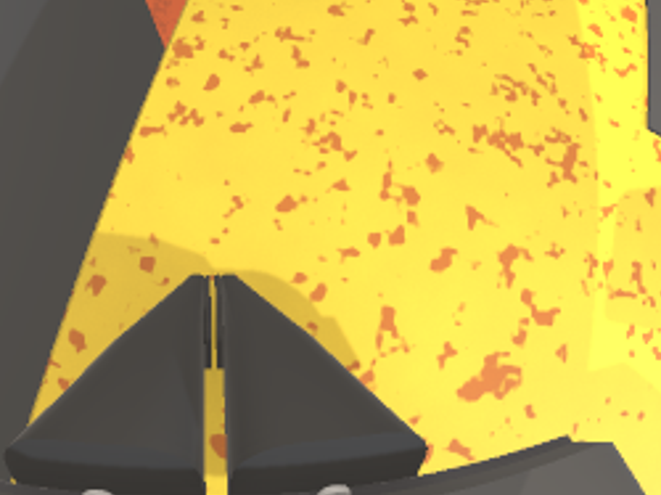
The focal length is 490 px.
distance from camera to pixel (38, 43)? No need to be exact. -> around 15 in
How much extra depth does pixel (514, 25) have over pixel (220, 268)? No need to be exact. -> around 1 in
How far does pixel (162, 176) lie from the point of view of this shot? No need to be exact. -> around 6 in
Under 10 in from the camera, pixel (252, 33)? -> yes
